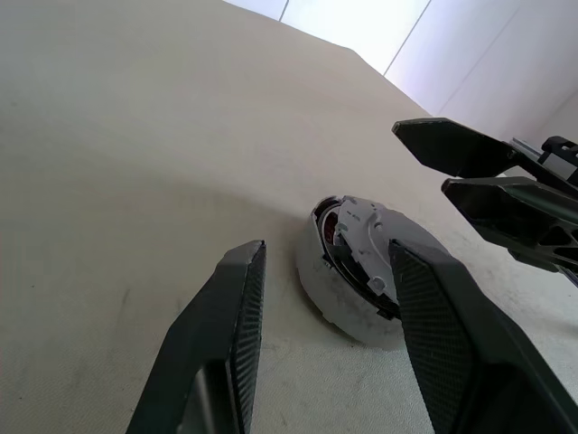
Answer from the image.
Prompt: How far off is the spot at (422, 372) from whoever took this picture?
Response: Approximately 3.2 inches

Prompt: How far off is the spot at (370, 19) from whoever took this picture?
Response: Approximately 33.4 inches

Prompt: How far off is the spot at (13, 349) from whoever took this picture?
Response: Approximately 4.5 inches

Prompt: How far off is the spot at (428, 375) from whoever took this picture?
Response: Approximately 3.0 inches

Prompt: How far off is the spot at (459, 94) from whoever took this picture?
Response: Approximately 44.0 inches

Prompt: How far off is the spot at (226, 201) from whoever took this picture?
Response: Approximately 8.7 inches

